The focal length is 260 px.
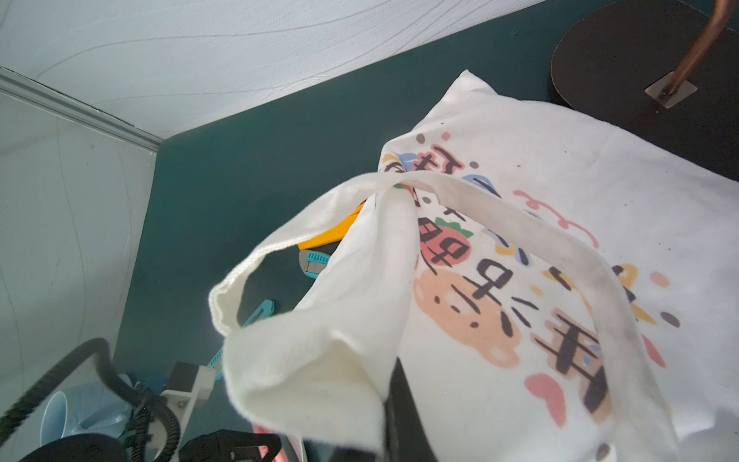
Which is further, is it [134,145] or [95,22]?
[134,145]

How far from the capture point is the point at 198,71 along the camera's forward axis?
18.53 inches

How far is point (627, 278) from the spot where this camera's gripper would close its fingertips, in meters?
0.216

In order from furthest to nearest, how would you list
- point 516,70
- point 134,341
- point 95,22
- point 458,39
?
point 134,341 > point 95,22 > point 458,39 > point 516,70

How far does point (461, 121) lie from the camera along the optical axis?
0.290m

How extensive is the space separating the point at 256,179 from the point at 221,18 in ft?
0.737

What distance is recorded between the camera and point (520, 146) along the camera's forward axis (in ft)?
0.849

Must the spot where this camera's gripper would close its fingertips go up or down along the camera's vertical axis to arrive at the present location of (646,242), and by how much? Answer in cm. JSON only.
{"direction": "up", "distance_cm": 4.0}

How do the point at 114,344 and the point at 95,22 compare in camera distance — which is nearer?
the point at 95,22

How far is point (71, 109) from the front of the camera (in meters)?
0.528

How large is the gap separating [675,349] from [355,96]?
0.432m

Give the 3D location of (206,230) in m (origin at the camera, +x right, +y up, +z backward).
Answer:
(-0.327, -0.005, -0.508)

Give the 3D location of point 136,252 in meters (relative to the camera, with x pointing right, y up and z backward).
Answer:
(-0.562, -0.056, -0.614)

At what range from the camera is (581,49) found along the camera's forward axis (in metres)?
0.276

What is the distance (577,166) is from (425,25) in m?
0.280

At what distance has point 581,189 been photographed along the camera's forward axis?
0.228 metres

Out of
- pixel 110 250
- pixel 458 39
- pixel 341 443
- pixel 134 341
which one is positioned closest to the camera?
pixel 341 443

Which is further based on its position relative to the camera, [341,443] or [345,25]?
[345,25]

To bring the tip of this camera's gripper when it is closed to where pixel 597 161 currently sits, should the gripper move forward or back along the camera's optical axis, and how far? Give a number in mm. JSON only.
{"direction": "forward", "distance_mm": 132}

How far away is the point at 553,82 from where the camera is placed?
281 millimetres

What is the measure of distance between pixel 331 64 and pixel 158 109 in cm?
41.6

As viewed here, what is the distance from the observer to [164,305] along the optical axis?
513mm

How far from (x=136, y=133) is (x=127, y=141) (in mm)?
25

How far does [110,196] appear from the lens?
581mm

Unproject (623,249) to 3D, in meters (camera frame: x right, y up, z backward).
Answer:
(0.197, -0.016, -0.204)

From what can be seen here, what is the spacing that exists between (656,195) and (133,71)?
2.485 ft

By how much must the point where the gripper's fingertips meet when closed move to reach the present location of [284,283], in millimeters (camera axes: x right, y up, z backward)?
(-134, -29, -296)
